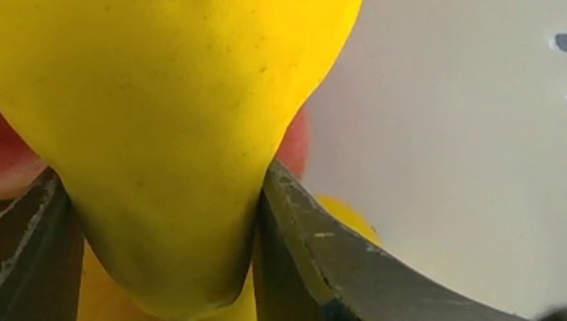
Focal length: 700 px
**Question:** Which has the larger distance to the camera, the spot at (229, 282) or the spot at (281, 55)?
**Answer:** the spot at (229, 282)

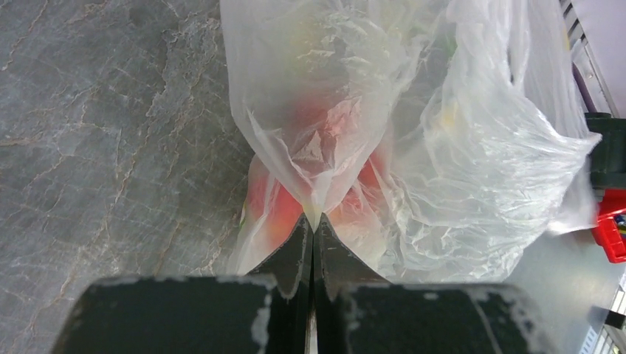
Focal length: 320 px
**Question:** Which has the larger distance to the camera, the spot at (591, 108) or the spot at (221, 187)?
**Answer:** the spot at (591, 108)

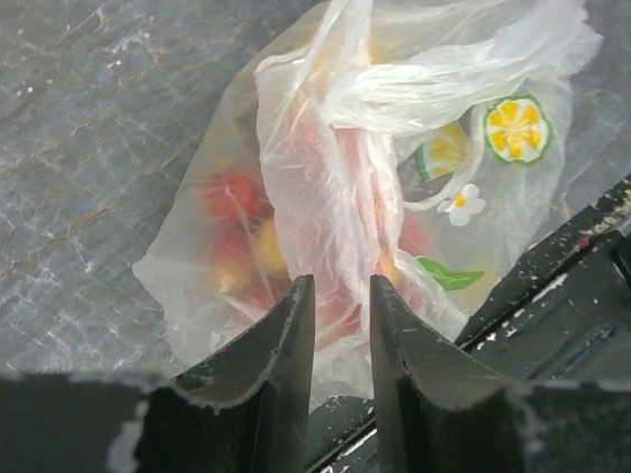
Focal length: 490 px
**Question:** Which has the larger distance to the camera, the spot at (418, 95) or the spot at (160, 76)?
**Answer:** the spot at (160, 76)

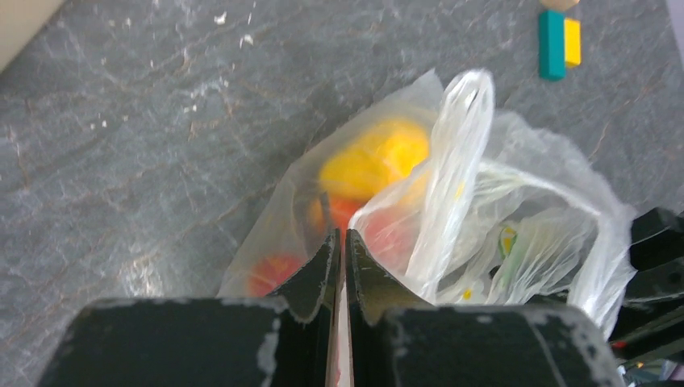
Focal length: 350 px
**Question:** Which has the larger distance to the camera, the spot at (665, 185) or the spot at (303, 326)?
**Answer:** the spot at (665, 185)

